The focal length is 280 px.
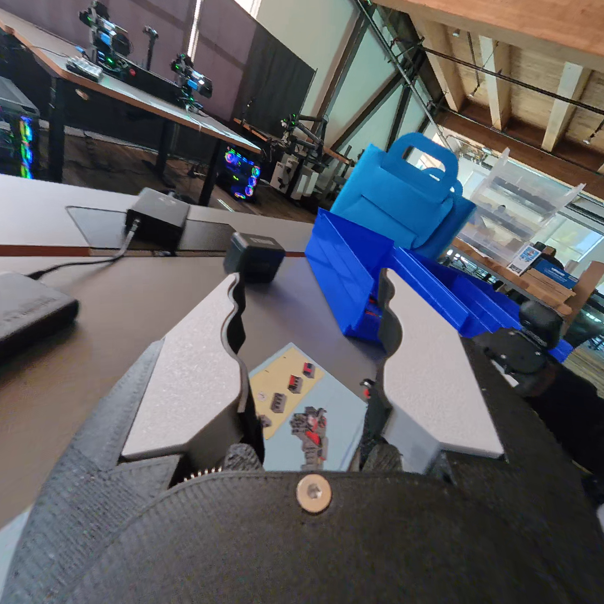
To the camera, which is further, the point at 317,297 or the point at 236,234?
the point at 317,297

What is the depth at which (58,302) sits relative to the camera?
0.23 metres

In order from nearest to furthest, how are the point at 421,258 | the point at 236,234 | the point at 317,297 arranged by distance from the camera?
the point at 236,234 → the point at 317,297 → the point at 421,258

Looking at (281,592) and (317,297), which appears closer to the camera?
(281,592)

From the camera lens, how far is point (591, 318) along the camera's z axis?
1.96 m

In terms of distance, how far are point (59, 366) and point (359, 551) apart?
0.825 ft

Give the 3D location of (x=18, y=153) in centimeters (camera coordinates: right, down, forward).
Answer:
(-155.9, -82.1, 162.2)

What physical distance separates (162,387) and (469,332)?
1.664ft

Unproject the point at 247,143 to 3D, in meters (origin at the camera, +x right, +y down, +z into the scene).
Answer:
(-0.409, -1.213, 2.175)

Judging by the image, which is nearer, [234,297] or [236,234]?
[234,297]

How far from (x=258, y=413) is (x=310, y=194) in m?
5.04

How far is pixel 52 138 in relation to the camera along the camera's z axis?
66.21 inches

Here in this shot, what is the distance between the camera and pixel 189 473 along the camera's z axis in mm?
63

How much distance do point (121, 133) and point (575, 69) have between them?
5543 mm

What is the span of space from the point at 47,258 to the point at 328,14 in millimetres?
5436

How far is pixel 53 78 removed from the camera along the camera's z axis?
152.4 centimetres

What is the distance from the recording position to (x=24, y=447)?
0.553 feet

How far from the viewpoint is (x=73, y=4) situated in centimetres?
232.9

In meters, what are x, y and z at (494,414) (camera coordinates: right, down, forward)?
(0.046, 0.027, 0.066)

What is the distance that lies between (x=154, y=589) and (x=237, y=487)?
1.6 cm

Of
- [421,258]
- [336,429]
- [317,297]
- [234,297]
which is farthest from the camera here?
[421,258]

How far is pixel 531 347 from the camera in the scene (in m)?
0.38

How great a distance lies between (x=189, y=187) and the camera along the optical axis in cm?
306.5
